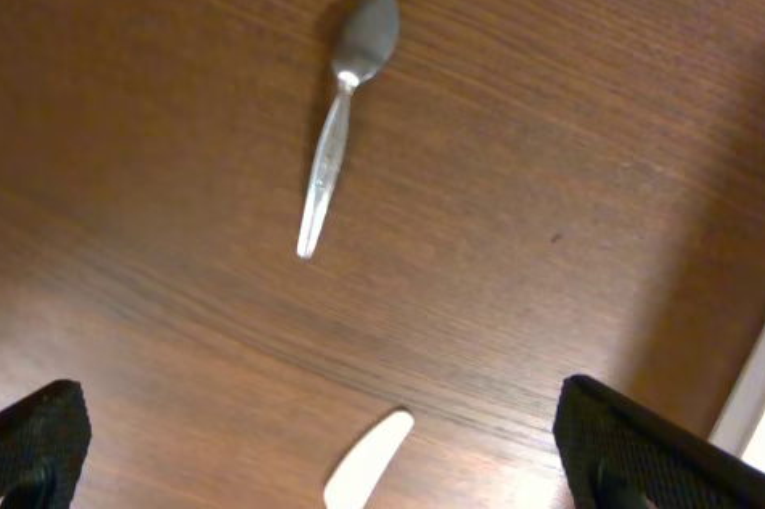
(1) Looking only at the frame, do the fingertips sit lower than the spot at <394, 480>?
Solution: No.
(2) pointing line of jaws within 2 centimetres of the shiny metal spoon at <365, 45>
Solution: No.
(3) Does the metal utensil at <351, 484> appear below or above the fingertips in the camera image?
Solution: Below.
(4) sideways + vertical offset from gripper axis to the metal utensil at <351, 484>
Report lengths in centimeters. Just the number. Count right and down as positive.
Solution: [1.5, 20.0]
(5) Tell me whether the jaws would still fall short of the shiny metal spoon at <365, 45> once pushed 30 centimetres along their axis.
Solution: No.
